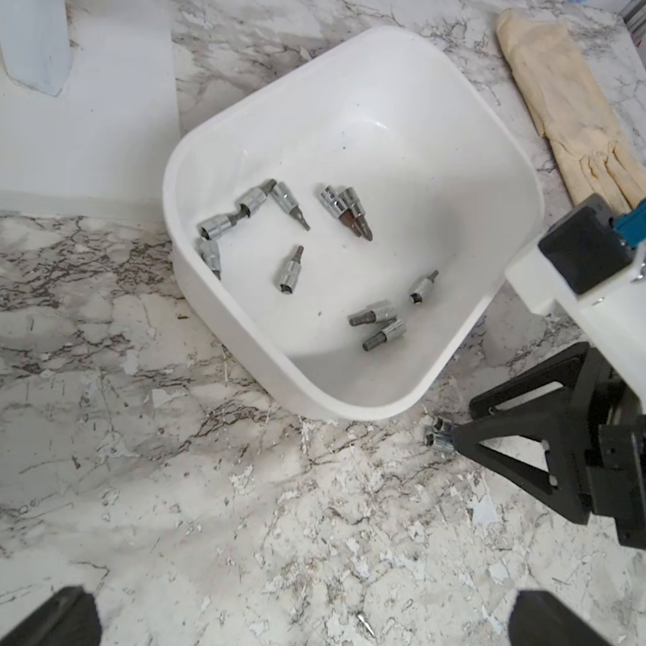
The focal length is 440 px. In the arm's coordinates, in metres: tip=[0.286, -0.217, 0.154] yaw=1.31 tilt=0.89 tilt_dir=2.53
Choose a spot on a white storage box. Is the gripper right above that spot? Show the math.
White storage box: pixel (375, 121)
Going straight down, the gripper lands at: (188, 567)
Offset right in the picture ≈ 0.113 m
Offset up in the picture ≈ 0.294 m
Picture right, in the arm's axes = (cos(yaw), sin(yaw)) = (cos(1.31), sin(1.31)) = (0.258, 0.966)
Picture up, in the arm's axes = (-sin(yaw), cos(yaw)) = (-0.966, 0.258)
Move = offset right × picture right + offset up × picture up = 0.113 × (0.258, 0.966) + 0.294 × (-0.966, 0.258) = (-0.255, 0.185) m
New position = tip + move = (0.286, -0.217) + (-0.255, 0.185) = (0.031, -0.032) m
Length of the move = √((-0.255)² + 0.185²) = 0.315 m
Lined up (within 0.02 m)? 0.315 ≥ 0.02, so no
